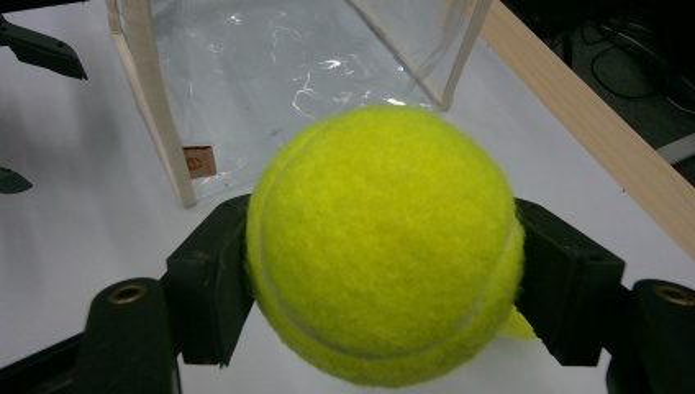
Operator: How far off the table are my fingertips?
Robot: 14.9 centimeters.
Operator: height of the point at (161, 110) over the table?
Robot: 9.2 centimeters.
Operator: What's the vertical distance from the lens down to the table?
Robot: 25.0 centimeters.
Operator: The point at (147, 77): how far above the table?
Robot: 11.2 centimeters.
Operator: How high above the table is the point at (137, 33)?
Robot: 13.3 centimeters.
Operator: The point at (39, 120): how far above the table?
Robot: 0.0 centimeters.
